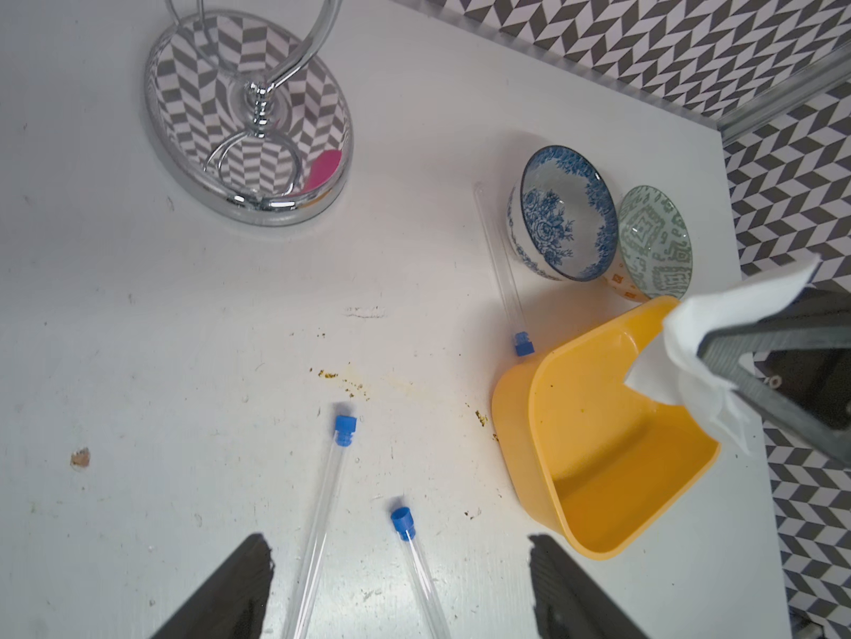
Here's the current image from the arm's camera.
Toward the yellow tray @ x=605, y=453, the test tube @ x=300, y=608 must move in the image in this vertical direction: up.
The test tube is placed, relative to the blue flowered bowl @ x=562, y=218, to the left in this shot.
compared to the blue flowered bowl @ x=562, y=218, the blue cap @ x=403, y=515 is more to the left in this shot.
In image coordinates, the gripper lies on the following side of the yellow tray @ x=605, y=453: left.
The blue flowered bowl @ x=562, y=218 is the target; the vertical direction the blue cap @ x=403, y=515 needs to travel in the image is up.
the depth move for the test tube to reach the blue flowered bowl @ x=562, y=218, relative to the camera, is farther
